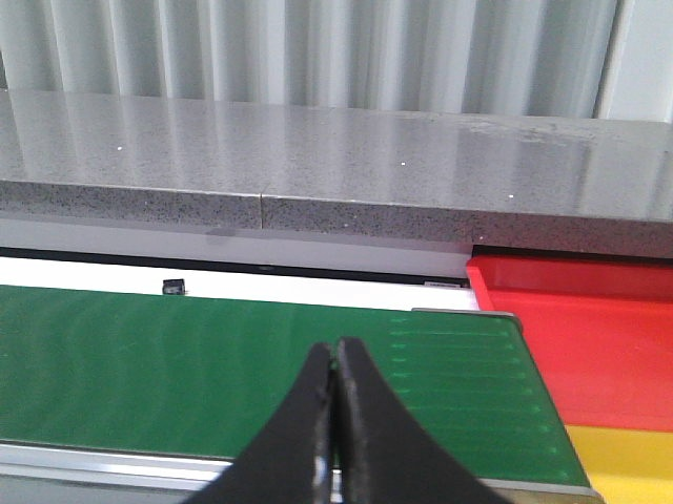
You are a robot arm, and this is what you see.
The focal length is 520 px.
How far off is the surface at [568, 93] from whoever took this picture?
~39.5in.
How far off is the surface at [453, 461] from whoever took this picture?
~2.8in.
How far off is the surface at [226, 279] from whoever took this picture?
~22.3in.
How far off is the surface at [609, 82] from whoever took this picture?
~38.8in.
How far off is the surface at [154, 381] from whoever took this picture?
~12.0in.
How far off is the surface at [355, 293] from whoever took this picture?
~21.6in.
